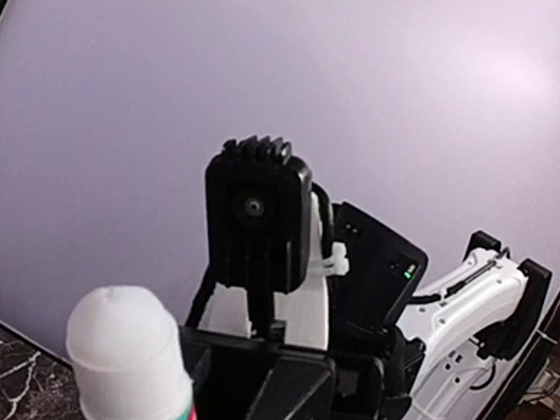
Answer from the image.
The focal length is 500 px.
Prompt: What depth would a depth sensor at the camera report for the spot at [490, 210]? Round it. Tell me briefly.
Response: About 27 inches.

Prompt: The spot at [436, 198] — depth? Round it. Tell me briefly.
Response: Around 27 inches.

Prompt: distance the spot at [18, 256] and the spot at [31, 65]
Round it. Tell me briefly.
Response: Close to 12 inches.

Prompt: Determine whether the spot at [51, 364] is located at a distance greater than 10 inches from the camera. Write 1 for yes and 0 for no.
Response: 1

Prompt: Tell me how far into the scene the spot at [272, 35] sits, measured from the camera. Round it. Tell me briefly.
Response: It's roughly 26 inches from the lens.

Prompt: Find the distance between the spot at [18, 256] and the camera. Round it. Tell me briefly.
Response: 28 inches from the camera.

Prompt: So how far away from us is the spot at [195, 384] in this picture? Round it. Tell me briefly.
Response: I'd estimate 6 inches.

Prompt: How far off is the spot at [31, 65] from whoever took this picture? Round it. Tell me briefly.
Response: Maybe 26 inches.

